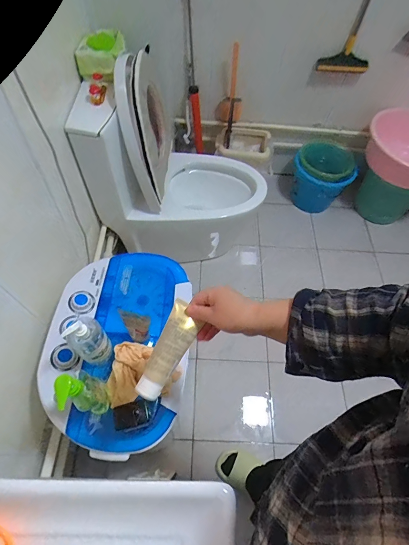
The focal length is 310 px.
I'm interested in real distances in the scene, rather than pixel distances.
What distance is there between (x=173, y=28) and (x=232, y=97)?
14.79 inches

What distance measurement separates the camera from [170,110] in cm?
164.4

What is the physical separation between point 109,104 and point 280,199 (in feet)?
3.982

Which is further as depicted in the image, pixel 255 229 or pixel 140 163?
pixel 255 229

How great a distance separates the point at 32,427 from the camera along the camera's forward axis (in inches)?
31.27

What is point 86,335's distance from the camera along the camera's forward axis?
24.61 inches

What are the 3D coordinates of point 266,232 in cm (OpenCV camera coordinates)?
(35.3, -22.9, 177.6)

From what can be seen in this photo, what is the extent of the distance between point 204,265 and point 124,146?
33.33 inches

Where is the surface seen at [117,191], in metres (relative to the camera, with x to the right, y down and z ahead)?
(-0.308, -0.290, 1.116)

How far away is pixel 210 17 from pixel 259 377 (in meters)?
1.467

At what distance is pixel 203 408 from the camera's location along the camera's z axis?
1277mm

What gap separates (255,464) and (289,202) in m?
1.458

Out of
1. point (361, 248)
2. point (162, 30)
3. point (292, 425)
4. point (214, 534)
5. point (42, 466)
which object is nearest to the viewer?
point (214, 534)

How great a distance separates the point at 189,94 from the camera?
1.572 meters

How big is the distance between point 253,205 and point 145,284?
742 millimetres

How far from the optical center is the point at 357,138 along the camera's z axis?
2.011 m

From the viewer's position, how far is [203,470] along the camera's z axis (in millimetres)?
1112

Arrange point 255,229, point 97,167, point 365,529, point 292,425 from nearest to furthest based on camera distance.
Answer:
point 365,529
point 97,167
point 292,425
point 255,229

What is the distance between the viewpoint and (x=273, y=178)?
1817mm

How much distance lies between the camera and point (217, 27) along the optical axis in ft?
4.081

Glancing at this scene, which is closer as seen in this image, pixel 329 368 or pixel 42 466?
pixel 329 368

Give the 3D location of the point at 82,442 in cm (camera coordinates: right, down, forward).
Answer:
(-26.6, 37.2, 68.5)

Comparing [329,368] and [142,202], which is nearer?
[329,368]
